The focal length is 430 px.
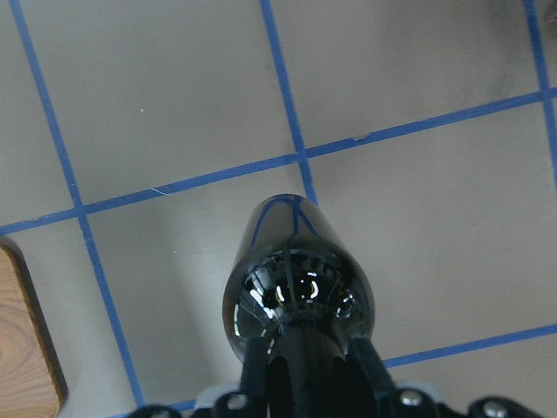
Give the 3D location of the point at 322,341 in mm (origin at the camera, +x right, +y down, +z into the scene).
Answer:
(16, 47, 154)

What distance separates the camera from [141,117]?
434 mm

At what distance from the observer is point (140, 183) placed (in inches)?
17.54

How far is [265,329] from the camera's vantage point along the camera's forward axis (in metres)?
0.179

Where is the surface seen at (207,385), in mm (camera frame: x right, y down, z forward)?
(-79, 196, 479)

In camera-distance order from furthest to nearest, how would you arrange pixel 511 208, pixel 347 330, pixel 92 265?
1. pixel 92 265
2. pixel 511 208
3. pixel 347 330

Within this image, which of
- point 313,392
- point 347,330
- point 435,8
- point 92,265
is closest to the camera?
point 313,392

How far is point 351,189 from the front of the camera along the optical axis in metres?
0.437

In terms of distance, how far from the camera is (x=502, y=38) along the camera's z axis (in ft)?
1.339

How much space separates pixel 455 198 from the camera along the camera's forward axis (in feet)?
1.424

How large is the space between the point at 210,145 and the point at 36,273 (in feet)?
0.779

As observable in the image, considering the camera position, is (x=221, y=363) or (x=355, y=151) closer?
(x=355, y=151)

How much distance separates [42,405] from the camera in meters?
0.487

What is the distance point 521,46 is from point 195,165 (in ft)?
1.103

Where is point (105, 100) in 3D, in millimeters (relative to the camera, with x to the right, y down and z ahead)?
(-175, -109, 433)

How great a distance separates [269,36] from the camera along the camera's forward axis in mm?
416

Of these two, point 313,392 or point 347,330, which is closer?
point 313,392

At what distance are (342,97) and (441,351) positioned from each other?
0.940 feet

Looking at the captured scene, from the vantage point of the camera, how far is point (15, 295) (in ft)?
1.533

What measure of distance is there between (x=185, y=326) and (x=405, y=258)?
0.245m

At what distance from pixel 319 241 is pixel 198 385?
1.141 feet

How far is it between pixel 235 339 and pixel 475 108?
34.5 cm

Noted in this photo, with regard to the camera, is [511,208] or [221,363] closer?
[511,208]
